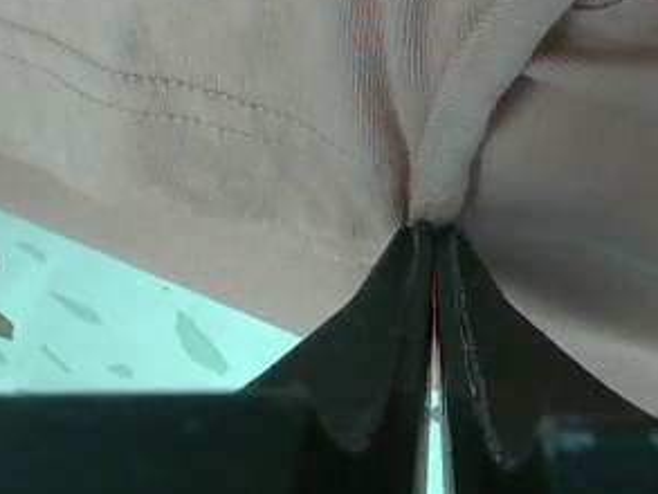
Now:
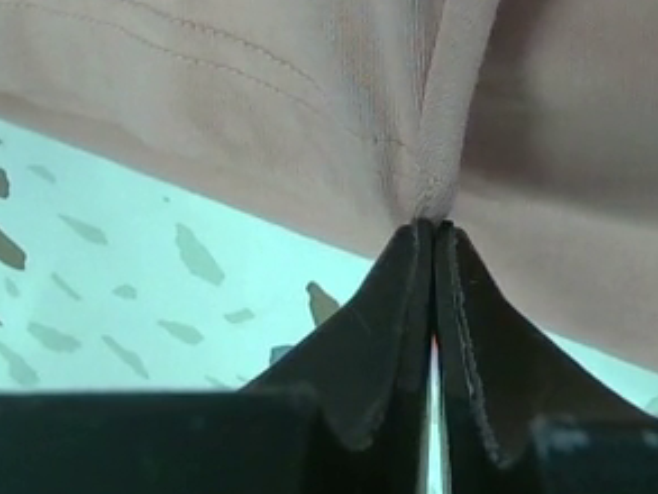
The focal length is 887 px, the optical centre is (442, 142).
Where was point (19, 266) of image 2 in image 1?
[6, 335]
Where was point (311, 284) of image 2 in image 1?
hidden
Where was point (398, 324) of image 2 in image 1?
on the gripper
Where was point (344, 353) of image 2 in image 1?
on the gripper
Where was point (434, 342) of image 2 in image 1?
on the gripper
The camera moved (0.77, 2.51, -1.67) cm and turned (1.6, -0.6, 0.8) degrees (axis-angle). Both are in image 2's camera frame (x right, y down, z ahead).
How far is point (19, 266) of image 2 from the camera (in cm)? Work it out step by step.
In image 1: (6, 335)
Lens distortion: small
Corrected for the turn = (6, 335) rotated by (-1.6, 0.6, -0.8) degrees = (18, 366)
Parallax in y = 366 - 266 = 100 px
Pixels from centre = 366 - 142 = 224 px
Depth = (focal length * move down - pixels from centre * move ahead) / parallax = (887 * 2.51 - 224 * (-1.67)) / 100 = (2226.37 - (-374.08)) / 100 = 2600.45 / 100 = 26.0 cm
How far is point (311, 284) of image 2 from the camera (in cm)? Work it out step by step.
In image 1: hidden, so can't triangulate
Estimated depth ≈ 21.2 cm
